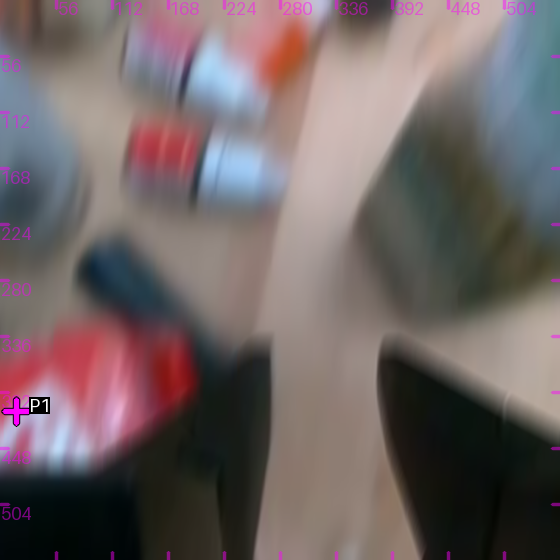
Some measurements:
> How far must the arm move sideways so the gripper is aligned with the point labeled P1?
0.068 m to the left
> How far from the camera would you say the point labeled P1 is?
0.109 m
